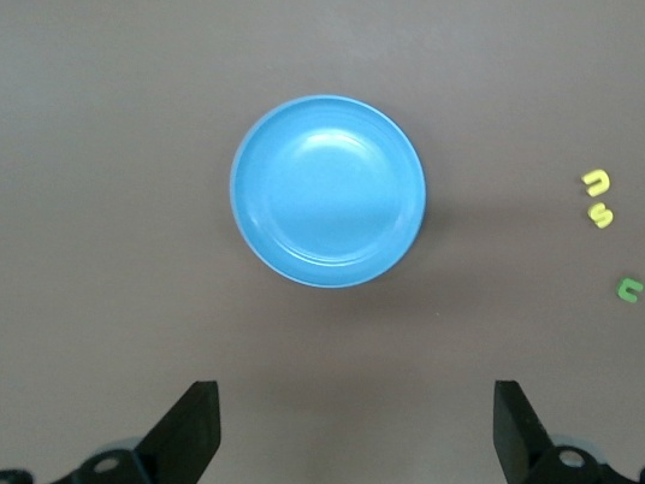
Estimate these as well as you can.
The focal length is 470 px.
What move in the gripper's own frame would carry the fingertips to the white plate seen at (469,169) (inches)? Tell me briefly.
There isn't a white plate in this view.
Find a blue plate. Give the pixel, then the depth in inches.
(327,192), 19.4 inches
